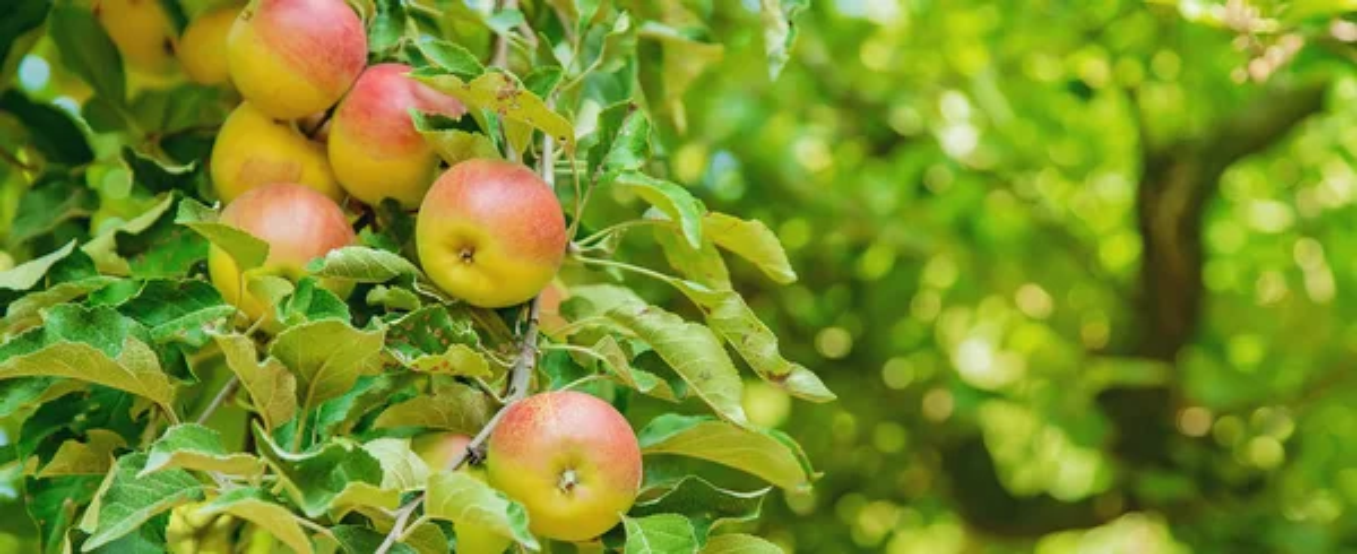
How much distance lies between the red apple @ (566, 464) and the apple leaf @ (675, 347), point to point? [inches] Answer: 3.7 inches
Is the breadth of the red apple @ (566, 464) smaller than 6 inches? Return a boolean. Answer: true
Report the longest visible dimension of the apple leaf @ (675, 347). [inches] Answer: Looks like 3.8 inches.
